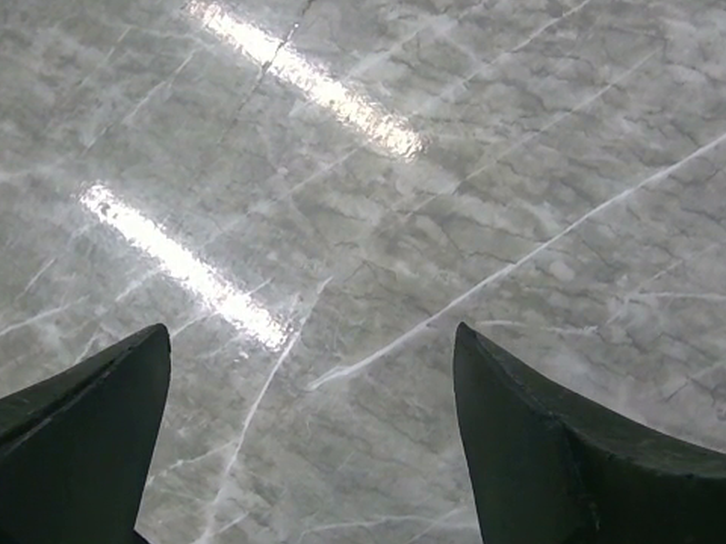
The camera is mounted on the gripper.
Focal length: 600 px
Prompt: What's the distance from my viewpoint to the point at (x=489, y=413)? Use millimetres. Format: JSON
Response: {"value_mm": 114}

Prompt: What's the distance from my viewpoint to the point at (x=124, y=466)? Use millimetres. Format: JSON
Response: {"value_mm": 115}

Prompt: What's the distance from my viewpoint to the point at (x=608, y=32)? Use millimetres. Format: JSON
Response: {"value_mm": 241}

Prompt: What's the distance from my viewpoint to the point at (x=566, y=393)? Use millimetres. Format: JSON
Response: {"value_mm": 102}

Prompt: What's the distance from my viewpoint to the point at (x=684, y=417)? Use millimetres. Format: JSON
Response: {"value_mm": 238}

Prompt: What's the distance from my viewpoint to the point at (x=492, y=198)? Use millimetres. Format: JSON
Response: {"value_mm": 246}

